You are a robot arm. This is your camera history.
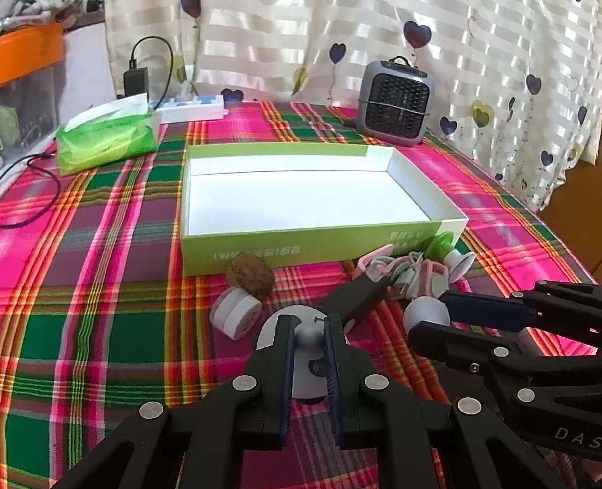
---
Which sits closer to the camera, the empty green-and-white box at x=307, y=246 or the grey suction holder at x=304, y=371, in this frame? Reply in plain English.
From the camera's viewpoint, the closer of the empty green-and-white box at x=307, y=246 and the grey suction holder at x=304, y=371 is the grey suction holder.
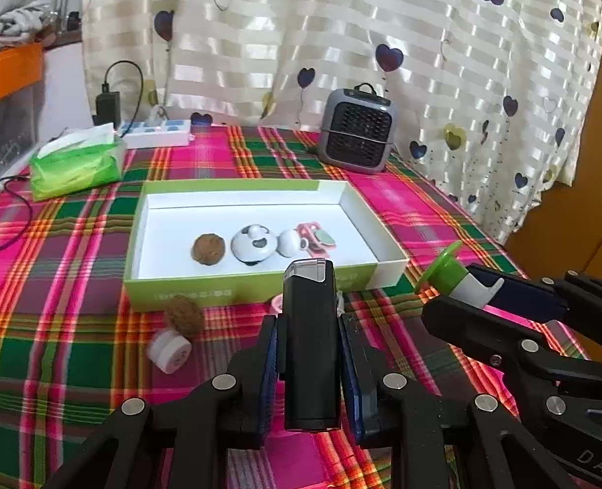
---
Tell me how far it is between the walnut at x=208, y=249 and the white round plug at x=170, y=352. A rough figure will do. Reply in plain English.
distance from the walnut at x=208, y=249 to the white round plug at x=170, y=352 is roughly 4 inches
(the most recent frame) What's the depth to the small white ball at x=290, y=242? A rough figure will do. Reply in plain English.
From the look of it, the small white ball at x=290, y=242 is 11 inches from the camera.
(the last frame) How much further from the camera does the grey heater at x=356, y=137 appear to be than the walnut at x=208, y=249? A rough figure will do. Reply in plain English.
With the walnut at x=208, y=249 set to zero depth, the grey heater at x=356, y=137 sits at 8 inches.
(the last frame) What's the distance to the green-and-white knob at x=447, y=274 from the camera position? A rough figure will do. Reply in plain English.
The distance between the lens and the green-and-white knob at x=447, y=274 is 5 inches.
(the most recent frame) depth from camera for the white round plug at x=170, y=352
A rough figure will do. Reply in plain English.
In camera coordinates, the white round plug at x=170, y=352 has a depth of 7 inches.
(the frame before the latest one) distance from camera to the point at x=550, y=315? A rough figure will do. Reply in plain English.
From the lens, the point at x=550, y=315 is about 5 inches away.
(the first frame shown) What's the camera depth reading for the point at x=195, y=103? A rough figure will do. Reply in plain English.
The image puts the point at x=195, y=103 at a depth of 17 inches.
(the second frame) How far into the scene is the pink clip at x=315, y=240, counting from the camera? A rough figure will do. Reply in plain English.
Measured from the camera, the pink clip at x=315, y=240 is 11 inches away.
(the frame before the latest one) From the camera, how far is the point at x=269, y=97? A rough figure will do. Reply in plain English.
Seen from the camera, the point at x=269, y=97 lies at a depth of 22 inches.
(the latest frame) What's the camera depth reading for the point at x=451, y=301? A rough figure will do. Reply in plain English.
The point at x=451, y=301 lies at roughly 4 inches from the camera.
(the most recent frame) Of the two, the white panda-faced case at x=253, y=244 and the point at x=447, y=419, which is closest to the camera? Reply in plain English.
From the camera's viewpoint, the closer of the white panda-faced case at x=253, y=244 and the point at x=447, y=419 is the point at x=447, y=419.
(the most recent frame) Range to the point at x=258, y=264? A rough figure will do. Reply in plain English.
The estimated depth of the point at x=258, y=264 from the camera is 11 inches.
